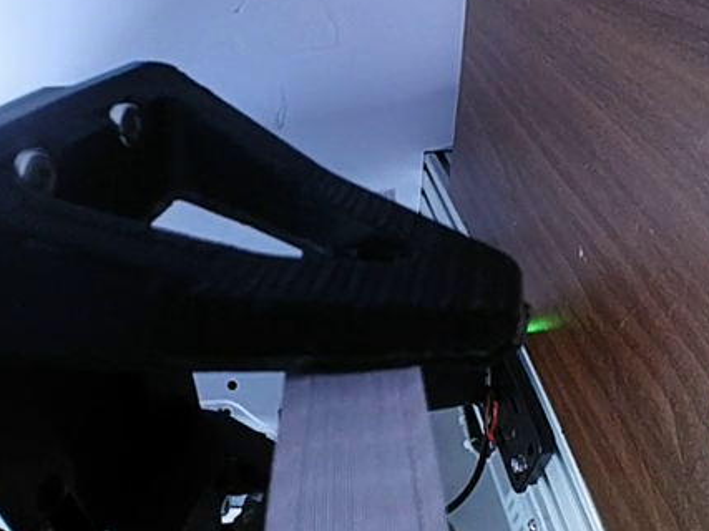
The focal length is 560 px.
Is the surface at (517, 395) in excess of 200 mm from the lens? Yes.
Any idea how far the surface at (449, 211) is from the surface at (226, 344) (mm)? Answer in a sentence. The vector from the surface at (449, 211) to the surface at (226, 344) has a length of 443 mm.
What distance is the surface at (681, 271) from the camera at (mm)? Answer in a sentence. Measured from the camera, the surface at (681, 271) is 194 mm away.
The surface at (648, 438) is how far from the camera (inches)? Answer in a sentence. From where the picture was taken, the surface at (648, 438) is about 8.8 in away.
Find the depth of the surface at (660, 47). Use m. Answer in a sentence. The surface at (660, 47) lies at roughly 0.184 m from the camera.
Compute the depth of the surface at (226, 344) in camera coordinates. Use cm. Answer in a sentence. The distance between the lens and the surface at (226, 344) is 6.3 cm.
